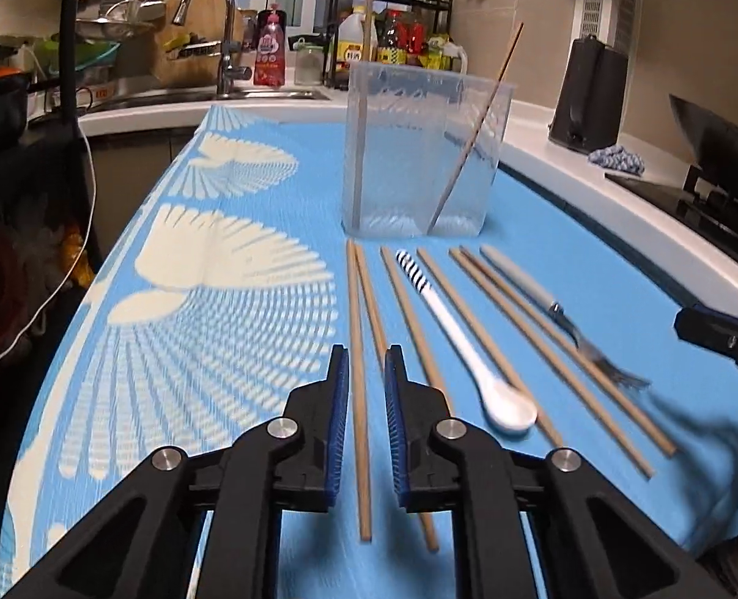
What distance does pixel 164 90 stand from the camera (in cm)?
95.8

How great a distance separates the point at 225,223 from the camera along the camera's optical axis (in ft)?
1.034

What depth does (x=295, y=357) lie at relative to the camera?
20.5cm

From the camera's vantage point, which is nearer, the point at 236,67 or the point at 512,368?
the point at 512,368

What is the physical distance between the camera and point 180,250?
0.867 ft

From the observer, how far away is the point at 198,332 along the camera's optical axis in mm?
204

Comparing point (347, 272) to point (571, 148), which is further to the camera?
point (571, 148)

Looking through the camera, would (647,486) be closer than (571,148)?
Yes

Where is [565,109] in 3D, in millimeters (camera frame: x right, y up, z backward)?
(403, 377, -617)

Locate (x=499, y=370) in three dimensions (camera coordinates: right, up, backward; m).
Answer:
(0.076, -0.043, -0.210)

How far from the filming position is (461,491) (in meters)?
0.065

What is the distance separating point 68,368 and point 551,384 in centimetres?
27.4

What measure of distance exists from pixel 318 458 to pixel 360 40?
1.178 m

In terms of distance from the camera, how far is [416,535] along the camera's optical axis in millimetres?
128

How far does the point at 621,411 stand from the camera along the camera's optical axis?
18.4 cm

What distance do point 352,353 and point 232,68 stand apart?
1.073 metres

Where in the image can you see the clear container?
[423,157]

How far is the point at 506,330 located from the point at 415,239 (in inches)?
5.37
